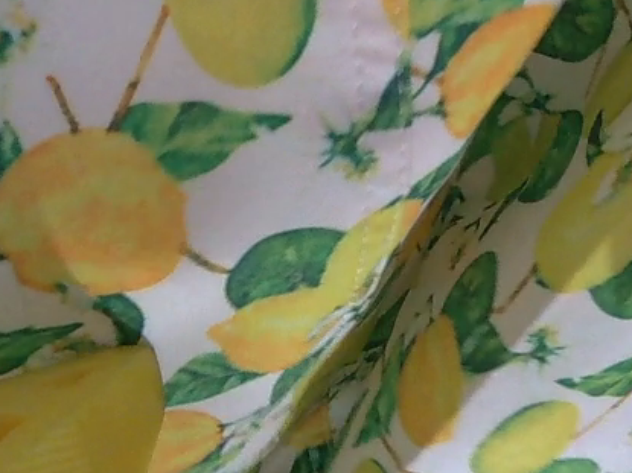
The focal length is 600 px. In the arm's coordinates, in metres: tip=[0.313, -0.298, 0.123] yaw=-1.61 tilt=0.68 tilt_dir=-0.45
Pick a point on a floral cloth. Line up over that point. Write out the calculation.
Floral cloth: pixel (305, 98)
Going straight down, the gripper lands at: (347, 344)
Offset right in the picture ≈ -0.018 m
Offset up in the picture ≈ 0.040 m
Picture right, in the arm's axes = (cos(yaw), sin(yaw)) = (cos(-1.61), sin(-1.61)) = (-0.039, -0.999)
Picture up, in the arm's axes = (-sin(yaw), cos(yaw)) = (0.999, -0.039)
Move = offset right × picture right + offset up × picture up = -0.018 × (-0.039, -0.999) + 0.040 × (0.999, -0.039) = (0.041, 0.016) m
Target = tip + move = (0.313, -0.298) + (0.041, 0.016) = (0.354, -0.282) m
Distance to move = √(0.041² + 0.016²) = 0.044 m
Lined up before moving (within 0.02 m)? 0.044 ≥ 0.02, so no
